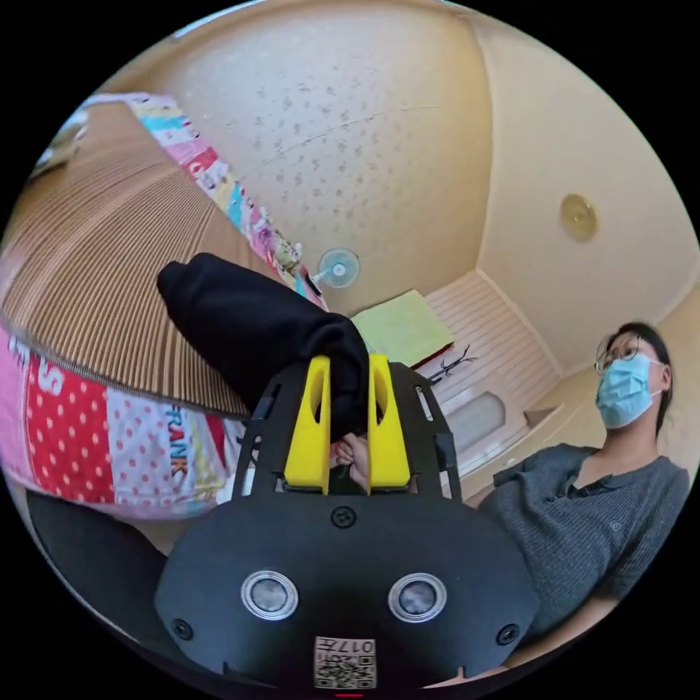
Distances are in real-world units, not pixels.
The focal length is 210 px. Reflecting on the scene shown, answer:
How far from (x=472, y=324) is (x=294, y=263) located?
2.96 m

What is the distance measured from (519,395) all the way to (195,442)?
12.607 feet

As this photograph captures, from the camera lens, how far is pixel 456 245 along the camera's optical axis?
264.5 centimetres

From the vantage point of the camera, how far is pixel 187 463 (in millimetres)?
228

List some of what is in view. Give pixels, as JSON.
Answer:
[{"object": "black pants", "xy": [255, 329]}]

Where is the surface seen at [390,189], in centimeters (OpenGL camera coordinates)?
(37.1, 171.1, -165.5)

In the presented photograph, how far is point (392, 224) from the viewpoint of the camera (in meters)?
2.04

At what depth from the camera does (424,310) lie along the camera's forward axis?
2.93 m

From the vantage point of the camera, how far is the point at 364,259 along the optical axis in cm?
232.0

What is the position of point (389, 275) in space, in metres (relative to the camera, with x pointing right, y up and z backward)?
(0.483, 1.133, -2.683)

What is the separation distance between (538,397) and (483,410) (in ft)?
3.74

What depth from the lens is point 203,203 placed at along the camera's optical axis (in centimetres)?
54.9

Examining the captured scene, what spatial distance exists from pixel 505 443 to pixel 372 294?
3056 millimetres

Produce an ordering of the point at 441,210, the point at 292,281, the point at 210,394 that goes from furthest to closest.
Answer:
the point at 441,210, the point at 292,281, the point at 210,394

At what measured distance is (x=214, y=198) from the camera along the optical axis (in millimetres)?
684

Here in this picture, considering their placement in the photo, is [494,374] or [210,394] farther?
[494,374]

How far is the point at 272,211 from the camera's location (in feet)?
4.75

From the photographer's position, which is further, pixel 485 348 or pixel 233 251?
pixel 485 348
